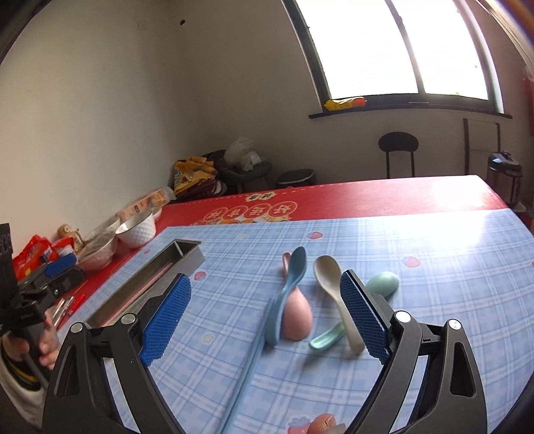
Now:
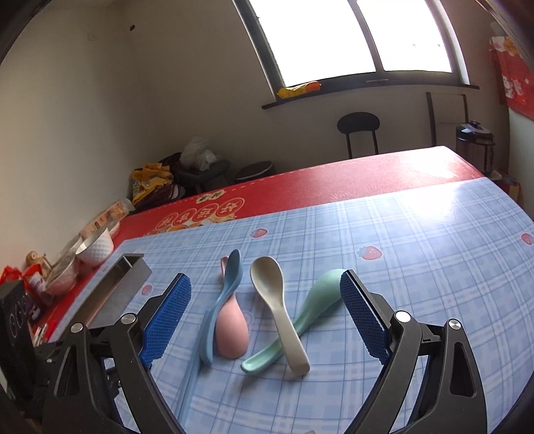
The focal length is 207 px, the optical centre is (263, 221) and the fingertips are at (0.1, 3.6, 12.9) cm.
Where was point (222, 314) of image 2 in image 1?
[288, 302]
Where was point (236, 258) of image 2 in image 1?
[301, 254]
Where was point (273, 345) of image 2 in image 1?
[334, 329]
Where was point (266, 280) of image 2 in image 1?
[328, 276]
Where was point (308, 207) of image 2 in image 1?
[358, 218]
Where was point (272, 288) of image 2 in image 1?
[333, 283]
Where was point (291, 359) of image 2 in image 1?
[351, 339]
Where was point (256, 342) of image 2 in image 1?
[318, 327]
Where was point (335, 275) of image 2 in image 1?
[385, 276]
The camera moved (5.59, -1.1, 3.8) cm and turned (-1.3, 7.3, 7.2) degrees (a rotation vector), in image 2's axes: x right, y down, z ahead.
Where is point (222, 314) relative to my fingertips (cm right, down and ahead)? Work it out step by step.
Same point in image 1: (288, 302)
Lens distortion: too large to triangulate
Depth ≈ 19.4 cm
Right of the camera ≈ -4.2 cm
Down from the camera ≈ 9.5 cm
From the fingertips = (right, down, depth) − fingertips = (-4.2, 9.5, 19.4) − (0.1, 3.6, 12.9) = (-4.3, 5.9, 6.5) cm
If I closed now, would that point be between the fingertips? no
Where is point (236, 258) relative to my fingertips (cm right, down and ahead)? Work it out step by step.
Same point in image 1: (301, 254)
Lens distortion: small
Corrected for the turn = (301, 254) rotated by (1.3, -7.3, -7.2) degrees = (278, 245)
Shift in x = 278 − 236 = 42 px
Pixels from centre = 278 − 263 = 15 px
Depth = (focal length × move right − pixels from centre × move ahead) ÷ shift = (207 × 5.59 − 15 × 3.8) ÷ 42 = (1157.13 − 57) ÷ 42 = 1100.13 ÷ 42 = 26.2 cm
Right of the camera = (x − centre x) × depth ÷ focal length = (236 − 263) × 26.2 ÷ 207 = -3.4 cm
Down from the camera = (y − centre y) × depth ÷ focal length = (258 − 221) × 26.2 ÷ 207 = 4.7 cm
From the fingertips = (right, down, depth) − fingertips = (-3.4, 4.7, 26.2) − (0.1, 3.6, 12.9) = (-3.5, 1.1, 13.3) cm
If I closed now, would that point be between the fingertips? no
